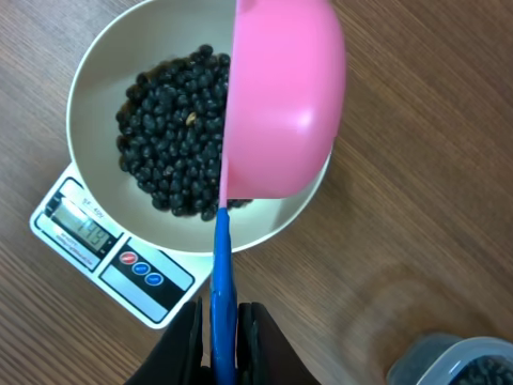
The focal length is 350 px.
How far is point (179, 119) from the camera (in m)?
0.26
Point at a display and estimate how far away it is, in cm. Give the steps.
Pixel: (75, 220)
Edge pixels: (58, 206), (103, 244)
Apparent size = sqrt((103 - 58)^2 + (244 - 206)^2) = 59 px
True size ≈ 5.1 cm
Depth = focal length * true size / apparent size = 350 * 5.1 / 59 = 30.3 cm
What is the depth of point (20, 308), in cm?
31.7
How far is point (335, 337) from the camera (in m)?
0.32
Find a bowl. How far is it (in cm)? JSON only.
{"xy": [160, 30], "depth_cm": 24.1}
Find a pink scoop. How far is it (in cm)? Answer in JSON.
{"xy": [286, 76], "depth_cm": 10.0}
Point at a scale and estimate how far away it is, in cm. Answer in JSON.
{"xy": [151, 278], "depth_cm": 29.8}
